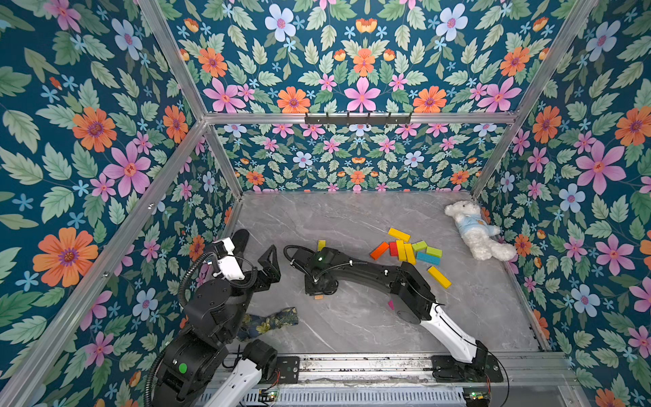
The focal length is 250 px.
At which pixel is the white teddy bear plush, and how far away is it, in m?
(473, 227), 0.985 m
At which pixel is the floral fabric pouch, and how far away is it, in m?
(251, 326), 0.798 m
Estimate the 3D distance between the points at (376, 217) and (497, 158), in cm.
58.3
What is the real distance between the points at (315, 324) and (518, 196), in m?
0.915
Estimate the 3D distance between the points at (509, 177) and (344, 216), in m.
0.709
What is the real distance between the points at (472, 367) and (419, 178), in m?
0.804
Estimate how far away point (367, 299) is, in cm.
89.3
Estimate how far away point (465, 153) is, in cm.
109.4
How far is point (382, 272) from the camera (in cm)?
58.9
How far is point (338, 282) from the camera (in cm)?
65.6
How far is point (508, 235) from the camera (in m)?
1.043
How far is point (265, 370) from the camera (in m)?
0.657
